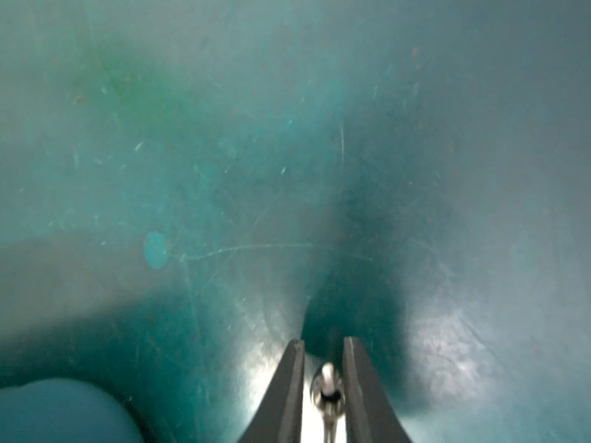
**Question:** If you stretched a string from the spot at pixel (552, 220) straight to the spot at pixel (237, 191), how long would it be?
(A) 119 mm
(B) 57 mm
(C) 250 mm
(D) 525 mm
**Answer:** (A) 119 mm

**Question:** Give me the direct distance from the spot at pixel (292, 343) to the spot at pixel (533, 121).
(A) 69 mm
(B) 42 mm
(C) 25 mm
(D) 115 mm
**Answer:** (D) 115 mm

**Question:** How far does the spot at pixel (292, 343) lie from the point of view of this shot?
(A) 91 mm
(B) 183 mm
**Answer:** (A) 91 mm

